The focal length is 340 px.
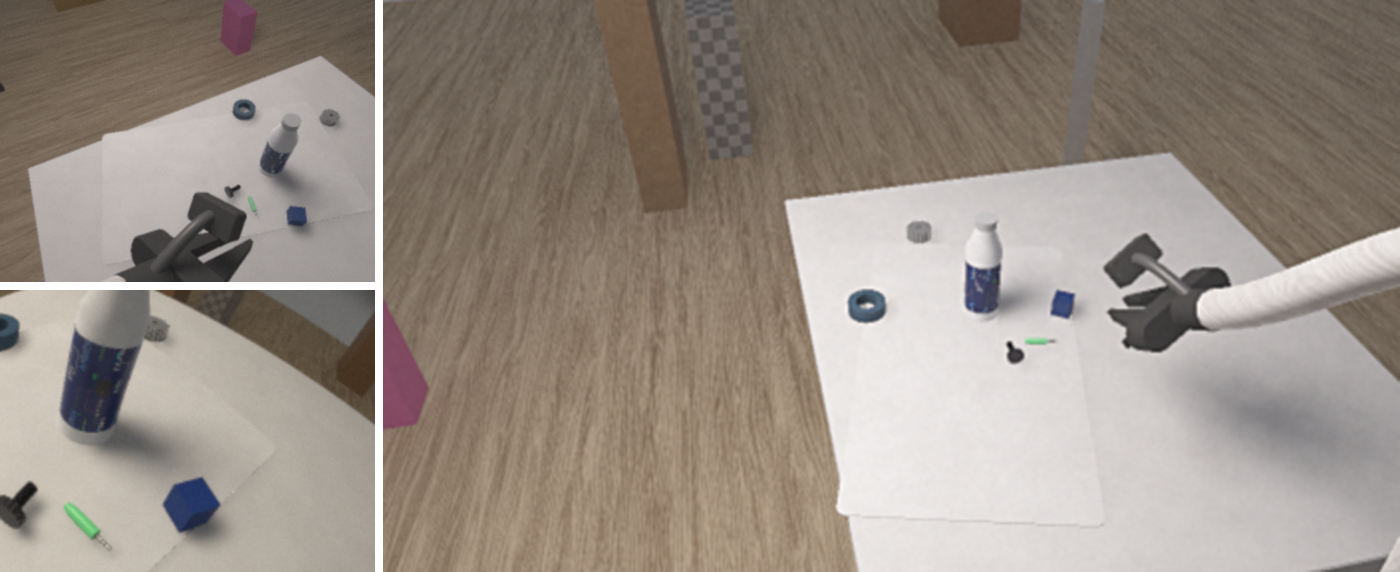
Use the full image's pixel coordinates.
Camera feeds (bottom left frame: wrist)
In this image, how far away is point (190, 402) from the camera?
0.375 m

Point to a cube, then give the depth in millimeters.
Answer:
[190, 504], 239 millimeters

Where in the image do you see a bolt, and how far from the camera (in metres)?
[12, 507], 0.190 metres

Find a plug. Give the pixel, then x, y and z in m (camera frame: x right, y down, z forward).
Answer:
(85, 524), at (-0.069, 0.061, 0.217)

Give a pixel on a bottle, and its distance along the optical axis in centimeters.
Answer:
(107, 343), 21.6 centimeters

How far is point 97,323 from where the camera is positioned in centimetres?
20.7

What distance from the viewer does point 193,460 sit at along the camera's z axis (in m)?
0.312

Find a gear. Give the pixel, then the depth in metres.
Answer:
[157,330], 0.438 metres

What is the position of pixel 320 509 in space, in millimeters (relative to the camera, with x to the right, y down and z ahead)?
(141, 79, 337)

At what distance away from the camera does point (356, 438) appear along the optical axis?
1.605 feet

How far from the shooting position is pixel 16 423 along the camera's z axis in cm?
26.6

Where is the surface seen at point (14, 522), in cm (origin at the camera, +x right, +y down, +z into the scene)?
(-11.1, 5.6, 19.4)

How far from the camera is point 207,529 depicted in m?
0.265

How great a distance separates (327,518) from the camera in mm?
332

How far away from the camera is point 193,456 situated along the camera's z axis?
31.7 cm
